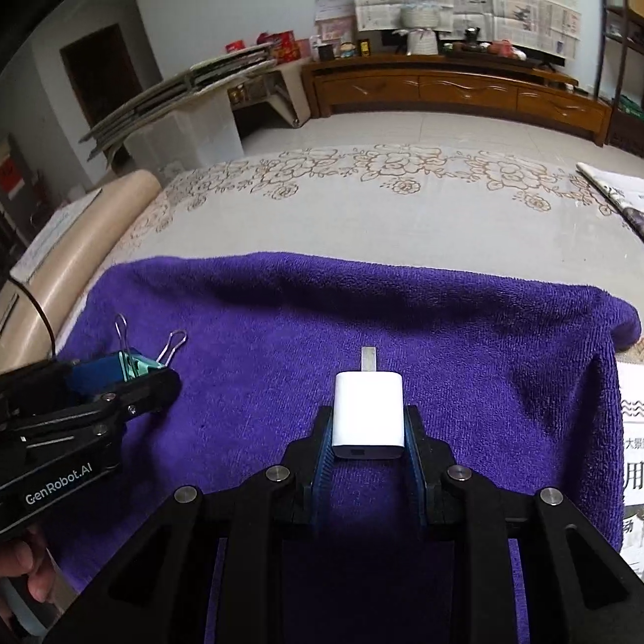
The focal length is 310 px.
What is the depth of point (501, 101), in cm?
119.5
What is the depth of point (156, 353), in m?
0.164
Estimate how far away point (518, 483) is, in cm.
10.5
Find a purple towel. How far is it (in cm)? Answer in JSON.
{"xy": [362, 322], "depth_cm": 15.1}
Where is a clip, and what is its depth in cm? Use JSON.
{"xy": [137, 364], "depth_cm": 13.6}
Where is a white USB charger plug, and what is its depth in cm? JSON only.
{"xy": [368, 415], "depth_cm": 10.5}
